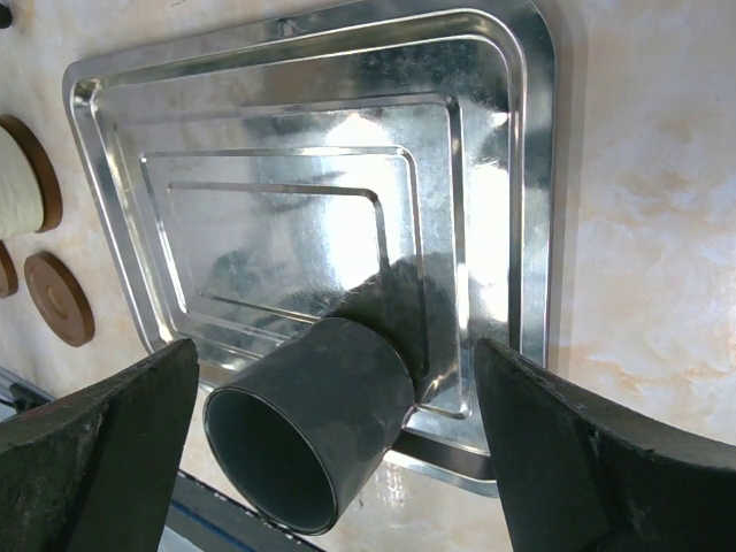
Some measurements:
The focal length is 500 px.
From where the camera stands, is the surface at [135, 176] or the surface at [254, 84] closer?
Answer: The surface at [254, 84], I think.
From where the camera stands, is the surface at [641, 340] or the surface at [230, 232] closer?
Answer: The surface at [641, 340], I think.
From where the camera stands, is the surface at [43, 224] or the surface at [662, 390] closer?
Answer: The surface at [662, 390], I think.
Depth of the surface at [603, 370] from the viewer? In millimetres, please.
Answer: Looks like 229 millimetres.
Quick check: how far is the surface at [603, 370] from the surface at [43, 224]? In millimetres, please.
Answer: My estimate is 477 millimetres.
